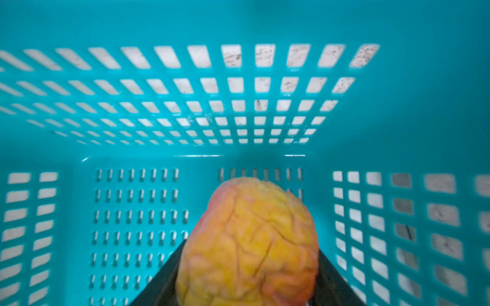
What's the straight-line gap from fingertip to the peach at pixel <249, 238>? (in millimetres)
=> 35 mm
